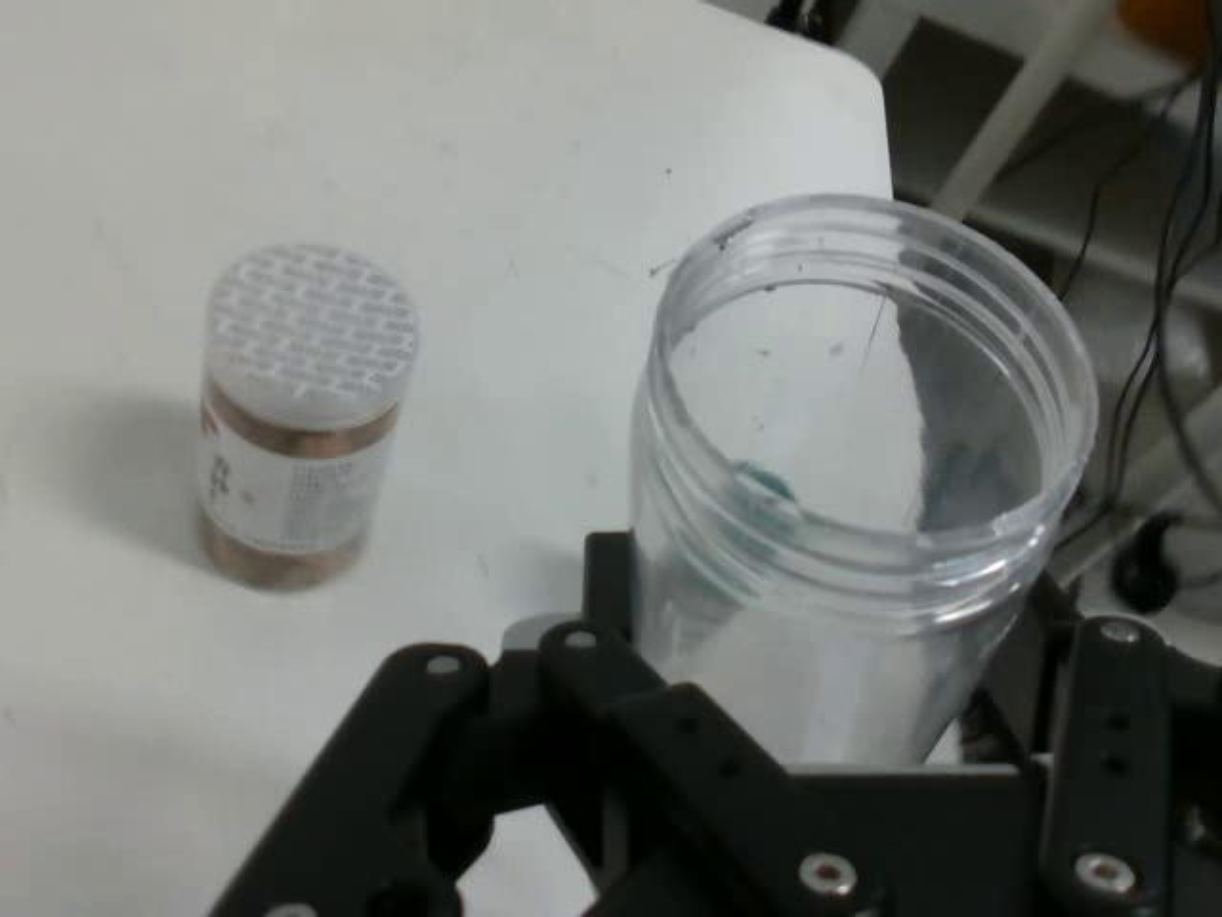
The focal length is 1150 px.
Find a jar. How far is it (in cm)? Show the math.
Position in the image: (312, 325)
Opposite edges: (201, 409), (395, 424)
Apparent size = sqrt((395 - 201)**2 + (424 - 409)**2) = 195 px
Real size ~ 5.9 cm
Depth = focal length * real size / apparent size = 1150 * 5.9 / 195 = 34.8 cm
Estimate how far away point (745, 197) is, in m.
0.652
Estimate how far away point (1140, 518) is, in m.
0.740
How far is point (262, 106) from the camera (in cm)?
57.2
